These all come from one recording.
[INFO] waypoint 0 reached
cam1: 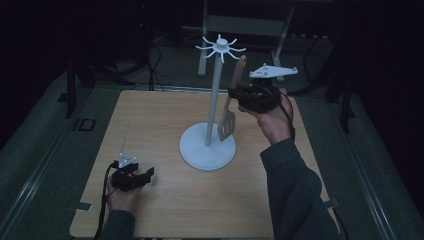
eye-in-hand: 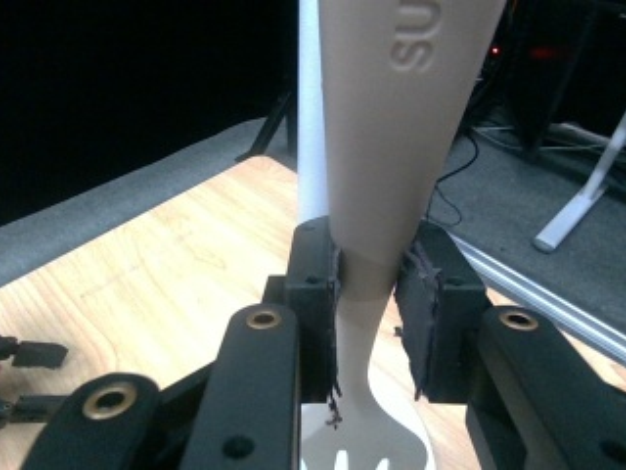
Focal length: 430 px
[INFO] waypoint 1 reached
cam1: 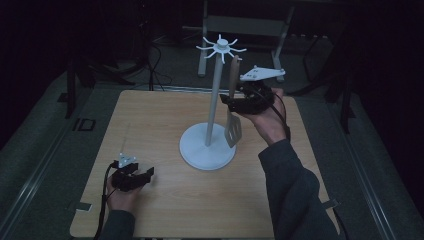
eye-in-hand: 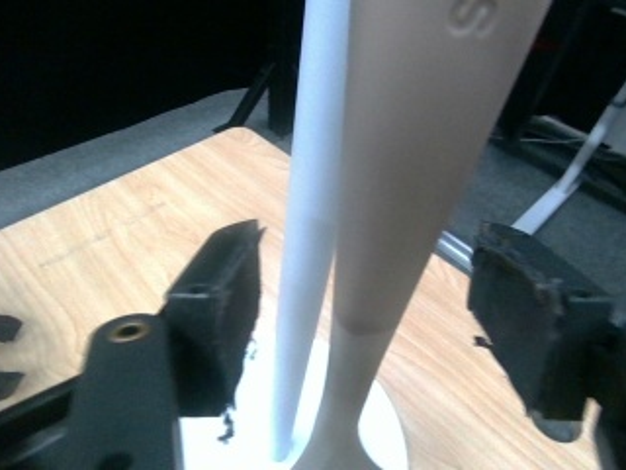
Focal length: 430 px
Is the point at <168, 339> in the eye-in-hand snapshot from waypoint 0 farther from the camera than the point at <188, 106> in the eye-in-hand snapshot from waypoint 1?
no
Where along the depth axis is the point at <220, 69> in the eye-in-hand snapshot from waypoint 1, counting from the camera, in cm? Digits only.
156
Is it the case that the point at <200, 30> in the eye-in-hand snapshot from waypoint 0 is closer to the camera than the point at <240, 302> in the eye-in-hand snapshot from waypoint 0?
no
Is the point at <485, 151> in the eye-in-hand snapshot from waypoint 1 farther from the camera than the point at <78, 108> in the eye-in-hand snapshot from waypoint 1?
yes
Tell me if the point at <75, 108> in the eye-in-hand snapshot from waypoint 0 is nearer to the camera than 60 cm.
no
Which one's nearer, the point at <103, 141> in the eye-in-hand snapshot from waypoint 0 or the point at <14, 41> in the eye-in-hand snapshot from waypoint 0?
point at <14, 41> in the eye-in-hand snapshot from waypoint 0
